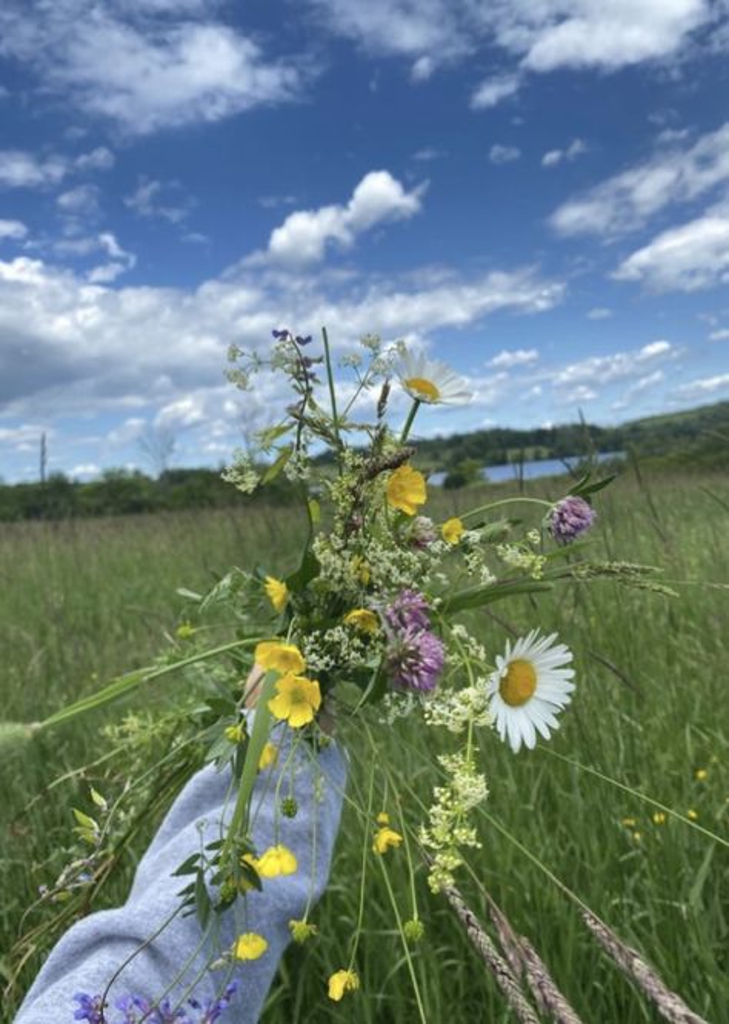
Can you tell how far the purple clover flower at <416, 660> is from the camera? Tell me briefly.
Close to 22.9 inches.

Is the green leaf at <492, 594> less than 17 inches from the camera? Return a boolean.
false

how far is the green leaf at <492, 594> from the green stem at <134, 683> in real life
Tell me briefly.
Around 7.3 inches, point to point.

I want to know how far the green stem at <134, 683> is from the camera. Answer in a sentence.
It's 23.9 inches away.

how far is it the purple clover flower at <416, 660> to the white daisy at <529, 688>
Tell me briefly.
Approximately 3.4 inches.

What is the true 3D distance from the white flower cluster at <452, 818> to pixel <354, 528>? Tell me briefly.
Around 5.6 inches.

